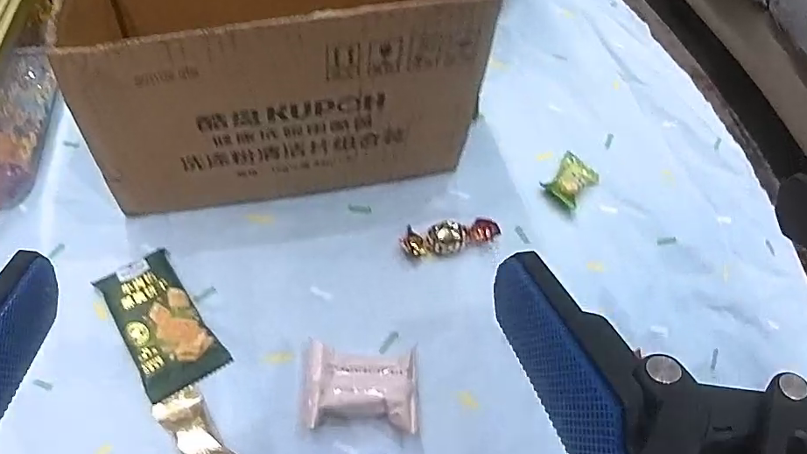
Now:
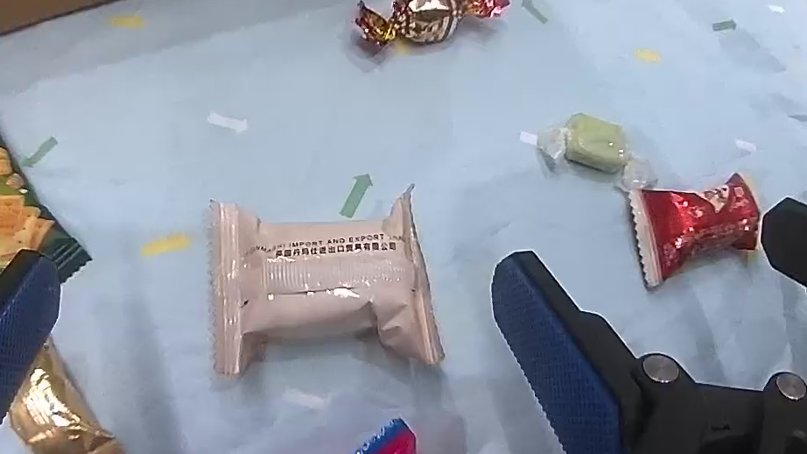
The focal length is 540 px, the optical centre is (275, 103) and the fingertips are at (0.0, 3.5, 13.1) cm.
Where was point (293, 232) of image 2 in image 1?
[351, 359]
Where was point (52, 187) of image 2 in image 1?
[212, 316]
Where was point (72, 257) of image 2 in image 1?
[223, 359]
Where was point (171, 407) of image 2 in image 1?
[271, 445]
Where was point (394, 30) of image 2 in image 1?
[426, 247]
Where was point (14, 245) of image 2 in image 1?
[189, 348]
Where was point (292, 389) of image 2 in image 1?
[338, 441]
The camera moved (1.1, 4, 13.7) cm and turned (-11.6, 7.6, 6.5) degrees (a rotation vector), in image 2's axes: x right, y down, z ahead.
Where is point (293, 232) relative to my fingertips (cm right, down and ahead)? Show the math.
Same point in image 1: (351, 359)
Lens distortion: too large to triangulate
Depth: about 14.4 cm
Right of the camera = (x - centre x) * depth / focal length = (293 - 275) * 14.4 / 540 = 0.5 cm
Down from the camera = (y - centre y) * depth / focal length = (232 - 103) * 14.4 / 540 = 3.4 cm
Offset = (right, down, depth) - fingertips = (0.5, 3.4, 14.4) - (0.0, 3.5, 13.1) = (0.5, -0.1, 1.3) cm
Between the fingers? maybe
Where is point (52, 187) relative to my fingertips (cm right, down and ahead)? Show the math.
Same point in image 1: (212, 316)
Lens distortion: too large to triangulate
Depth: about 17.6 cm
Right of the camera: about -7.8 cm
Down from the camera: about 2.9 cm
Offset = (right, down, depth) - fingertips = (-7.8, 2.9, 17.6) - (0.0, 3.5, 13.1) = (-7.8, -0.6, 4.5) cm
Between the fingers? no
